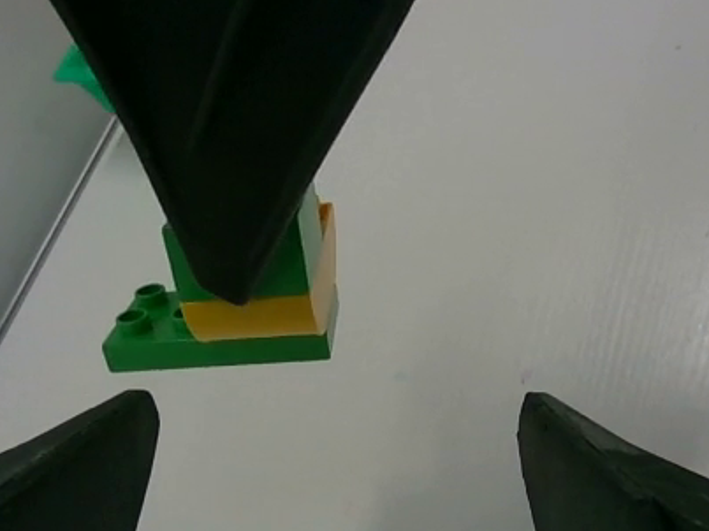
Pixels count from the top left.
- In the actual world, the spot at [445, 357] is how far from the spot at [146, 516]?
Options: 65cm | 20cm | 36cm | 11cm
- 20cm
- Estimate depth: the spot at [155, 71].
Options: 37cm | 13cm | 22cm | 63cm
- 13cm
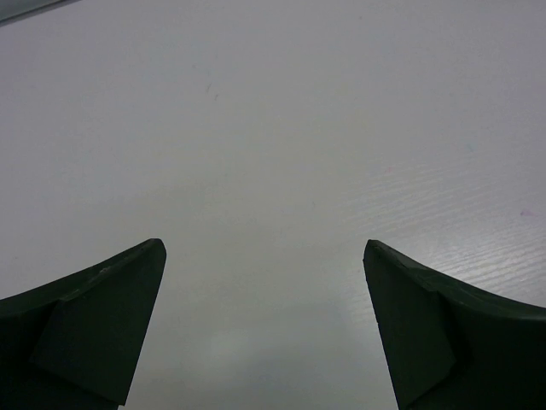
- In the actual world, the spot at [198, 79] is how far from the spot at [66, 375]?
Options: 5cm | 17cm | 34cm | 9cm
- 34cm
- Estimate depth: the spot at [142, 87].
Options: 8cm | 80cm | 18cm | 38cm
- 38cm
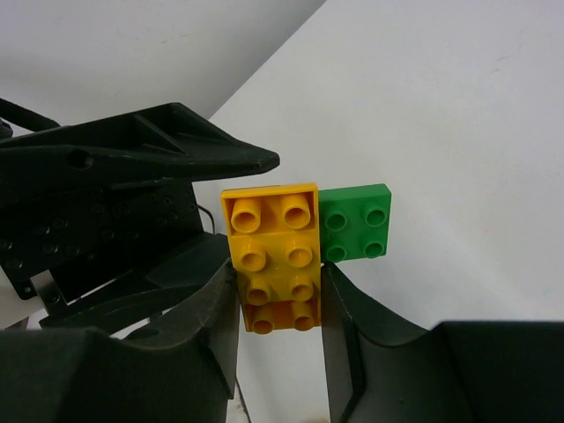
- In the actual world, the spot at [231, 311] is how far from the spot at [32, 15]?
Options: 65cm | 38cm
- 65cm
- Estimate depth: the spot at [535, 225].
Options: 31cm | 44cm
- 31cm
